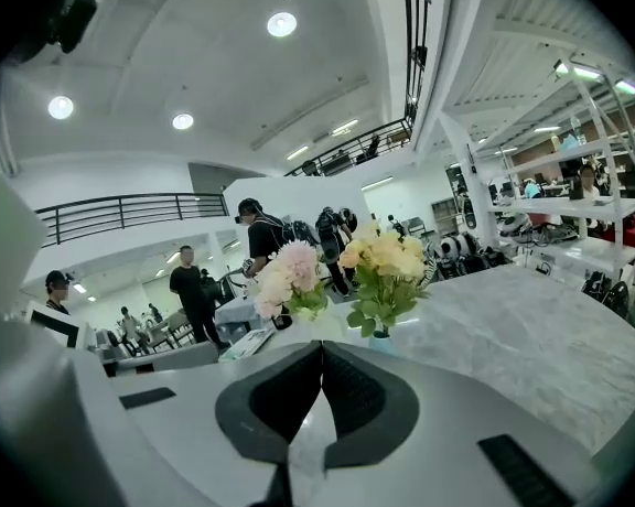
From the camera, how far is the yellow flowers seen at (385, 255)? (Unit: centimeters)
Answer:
24.0 centimeters
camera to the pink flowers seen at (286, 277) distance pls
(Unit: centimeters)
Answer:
23.1 centimeters
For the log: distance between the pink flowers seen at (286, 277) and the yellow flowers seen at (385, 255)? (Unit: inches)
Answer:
5.9 inches
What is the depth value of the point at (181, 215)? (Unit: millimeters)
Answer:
3646 millimeters
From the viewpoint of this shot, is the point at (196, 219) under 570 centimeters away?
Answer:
Yes
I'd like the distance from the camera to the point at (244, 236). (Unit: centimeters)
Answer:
468.8 centimeters
